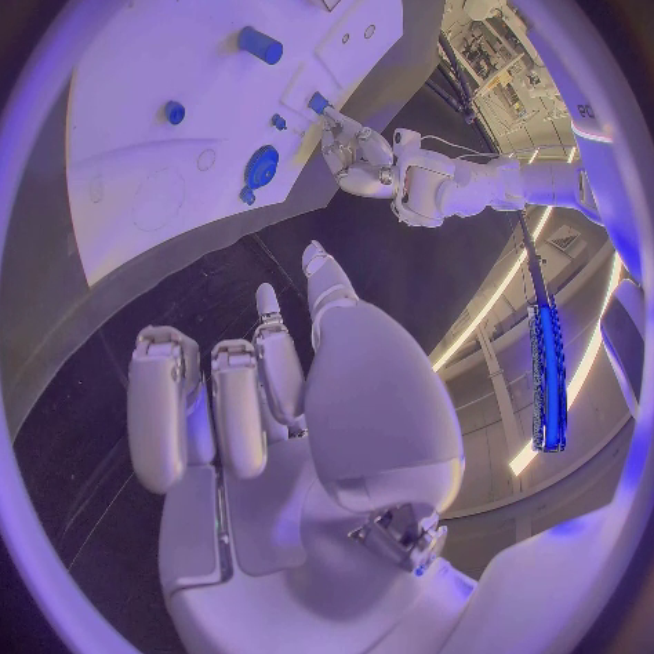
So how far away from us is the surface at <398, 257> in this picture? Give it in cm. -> I'd say 103.8 cm.
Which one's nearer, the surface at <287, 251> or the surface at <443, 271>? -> The closer one is the surface at <287, 251>.
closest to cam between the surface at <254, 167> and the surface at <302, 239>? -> Looks like the surface at <254, 167>.
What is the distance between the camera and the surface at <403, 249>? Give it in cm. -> It's roughly 102.3 cm from the lens.
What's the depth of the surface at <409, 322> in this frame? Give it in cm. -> Depth: 115.0 cm.
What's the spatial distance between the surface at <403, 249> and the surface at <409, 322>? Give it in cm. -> Roughly 37.6 cm in a straight line.
